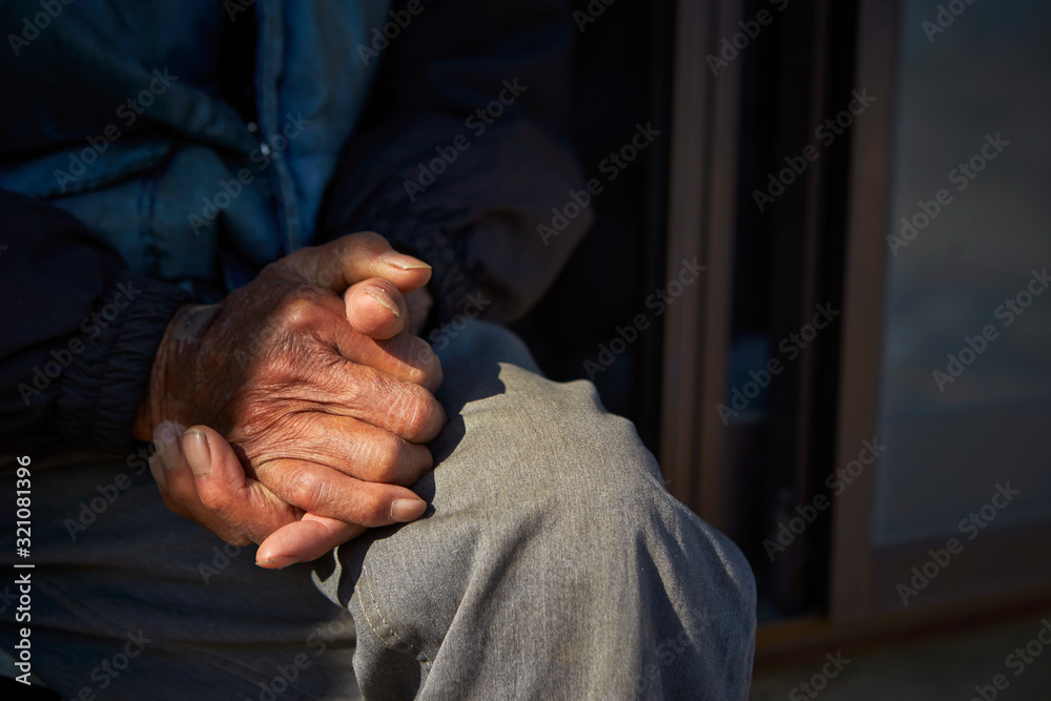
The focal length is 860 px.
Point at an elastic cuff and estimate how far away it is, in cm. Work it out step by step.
Position in the image: (115, 362)
Opposite edges: (79, 444), (152, 280)
Size in the image = √((152 - 79)² + (444 - 280)²) = 180 px
True size ≈ 8.0 cm
Depth = focal length · true size / size in the image = 860 · 8.0 / 180 = 38.2 cm
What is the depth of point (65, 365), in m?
0.375
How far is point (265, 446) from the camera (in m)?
0.364
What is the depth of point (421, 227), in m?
0.486
